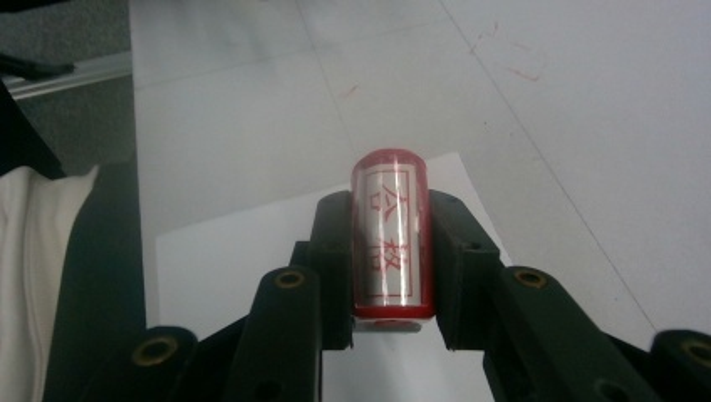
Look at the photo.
(1) Quick one: depth of the red stamp at (389,233), in cm? Format: JSON
Solution: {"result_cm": 8.8}
(2) For pixel (376,221) and pixel (535,183), whose distance to the camera is larger? Format: JSON
Solution: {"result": "pixel (535,183)"}
(3) What's the distance from my viewpoint to pixel (62,128), in cm? Format: JSON
Solution: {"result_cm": 96.0}
(4) Please estimate how far the red stamp at (389,233) lies from pixel (535,183). I need it in cm. Format: JSON
Solution: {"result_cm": 12.3}
(5) checking depth order, pixel (124,166) or pixel (467,335) nearer the camera? Format: JSON
Solution: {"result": "pixel (467,335)"}
(6) Tell me the distance between the camera and pixel (66,267). I need it in cm. Format: JSON
Solution: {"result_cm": 20.9}
(7) Depth estimate for pixel (52,218), please. I need it in cm. Format: JSON
Solution: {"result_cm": 25.1}
